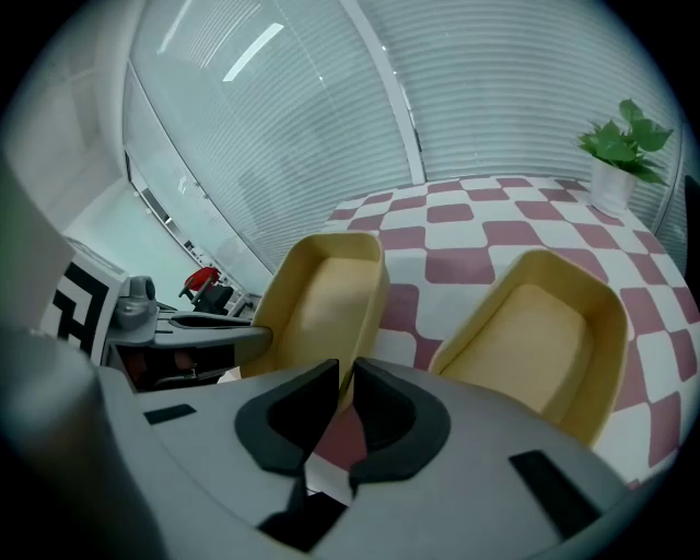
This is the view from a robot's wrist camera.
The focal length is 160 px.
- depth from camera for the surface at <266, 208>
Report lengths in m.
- about 0.705 m
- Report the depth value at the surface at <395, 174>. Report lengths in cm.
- about 43.2 cm
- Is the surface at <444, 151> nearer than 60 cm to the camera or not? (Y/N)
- Y
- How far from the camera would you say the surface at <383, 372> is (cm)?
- about 8.1 cm
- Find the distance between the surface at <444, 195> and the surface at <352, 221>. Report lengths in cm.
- about 22.1 cm
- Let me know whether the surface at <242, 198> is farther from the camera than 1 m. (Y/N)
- N
